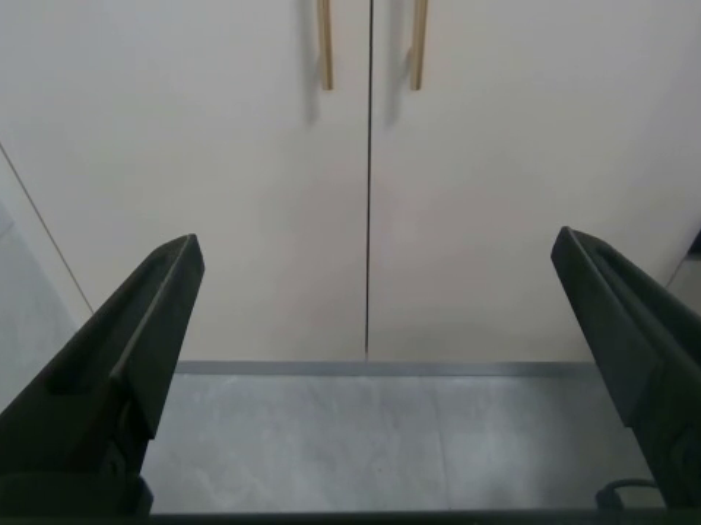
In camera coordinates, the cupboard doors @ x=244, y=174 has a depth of 19.7 in.
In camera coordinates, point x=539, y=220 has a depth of 21.6 in.
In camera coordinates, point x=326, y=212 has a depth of 21.1 in.
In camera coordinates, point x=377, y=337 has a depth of 27.0 in.
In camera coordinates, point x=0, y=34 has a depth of 15.7 in.
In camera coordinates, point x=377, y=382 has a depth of 32.1 in.
